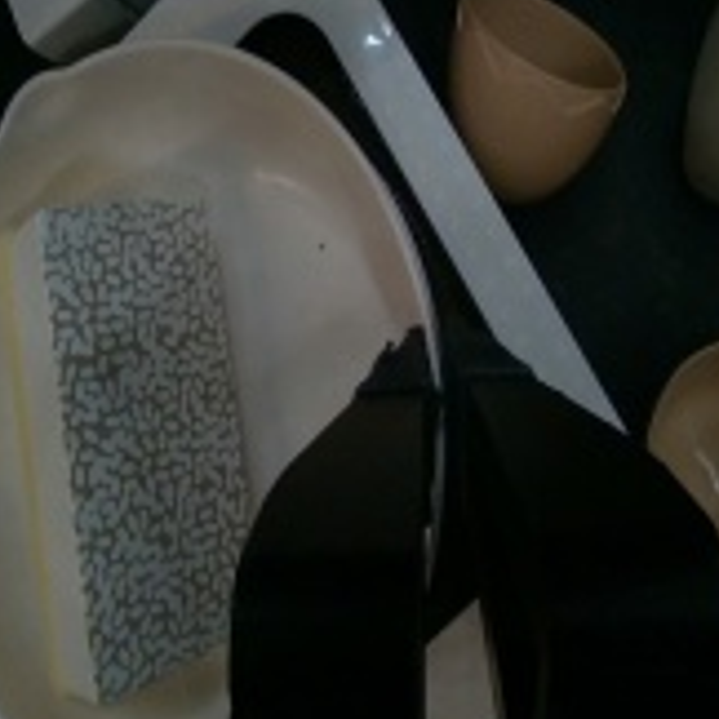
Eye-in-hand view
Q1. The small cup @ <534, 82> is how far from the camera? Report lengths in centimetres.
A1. 17.0

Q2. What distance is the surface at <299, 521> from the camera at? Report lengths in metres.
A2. 0.083

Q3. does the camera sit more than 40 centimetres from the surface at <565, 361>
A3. no

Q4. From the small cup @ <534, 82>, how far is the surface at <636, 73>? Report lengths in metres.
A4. 0.056

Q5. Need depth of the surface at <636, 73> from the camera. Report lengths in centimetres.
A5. 20.5

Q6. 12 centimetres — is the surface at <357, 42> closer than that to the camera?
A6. no

